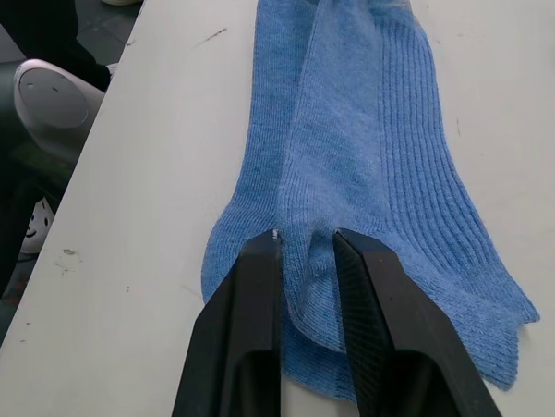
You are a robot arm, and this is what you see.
(1) Identify whichever of point column 159, row 160 and point column 291, row 38 lies farther from the camera.
Solution: point column 291, row 38
(2) Tell me how far into the scene point column 371, row 23 sits, measured from the camera. Measure in centimetres.
Solution: 17.5
(3) Check which of point column 323, row 199 and point column 138, row 27 is farther from the camera.
Solution: point column 138, row 27
(4) distance from camera to point column 475, row 227? Measure in centimetres.
Solution: 12.2
(5) If you measured straight from point column 159, row 160 to point column 371, row 23 with a ruler, what would you get? Measure in centimetres.
Solution: 12.2
(6) Does point column 64, row 384 sit beyond the 7.4 cm mark from the camera?
Solution: yes
(7) What's the as-the-crow-flies distance from point column 291, row 38 to point column 475, row 227? Measure in centimetres.
Solution: 11.7
